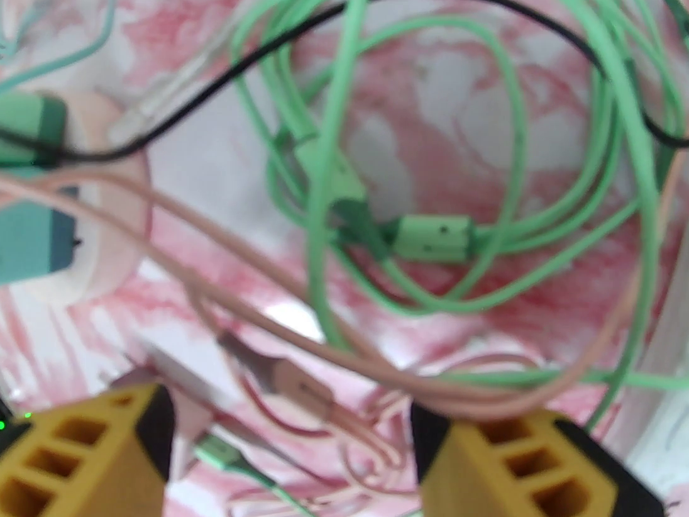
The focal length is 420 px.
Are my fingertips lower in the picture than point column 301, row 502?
no
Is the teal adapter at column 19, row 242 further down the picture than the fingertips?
no
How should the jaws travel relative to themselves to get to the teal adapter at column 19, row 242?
left: 3.9 inches, up: 0.6 inches and forward: 1.8 inches
